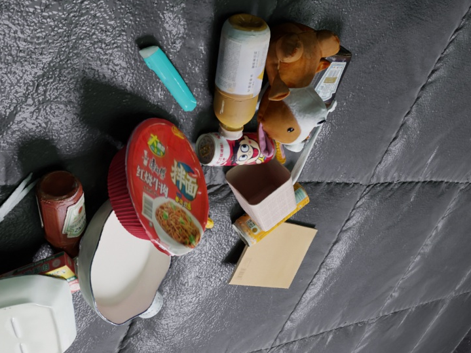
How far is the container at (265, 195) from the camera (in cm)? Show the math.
Edges: (234, 166), (274, 225)
Actual span ≈ 12.6 cm
Span in the image = √((274 - 234)² + (225 - 166)²) = 71 px
Focal length ≈ 600 px
Distance from the camera = focal length · actual span / span in the image = 600 · 12.6 / 71 = 106.5 cm
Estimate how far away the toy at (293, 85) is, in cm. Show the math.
Edges: (307, 26), (288, 147)
Actual span ≈ 18.5 cm
Span in the image = √((307 - 288)² + (147 - 26)²) = 122 px
Distance from the camera = focal length · actual span / span in the image = 600 · 18.5 / 122 = 91.0 cm
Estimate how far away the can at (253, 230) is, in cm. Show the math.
Edges: (239, 236), (306, 191)
Actual span ≈ 15.1 cm
Span in the image = √((306 - 239)² + (236 - 191)²) = 81 px
Distance from the camera = focal length · actual span / span in the image = 600 · 15.1 / 81 = 111.9 cm
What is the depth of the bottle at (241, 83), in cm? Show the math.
Edges: (250, 14), (227, 136)
Actual span ≈ 18.0 cm
Span in the image = √((250 - 227)² + (136 - 14)²) = 124 px
Distance from the camera = focal length · actual span / span in the image = 600 · 18.0 / 124 = 87.1 cm
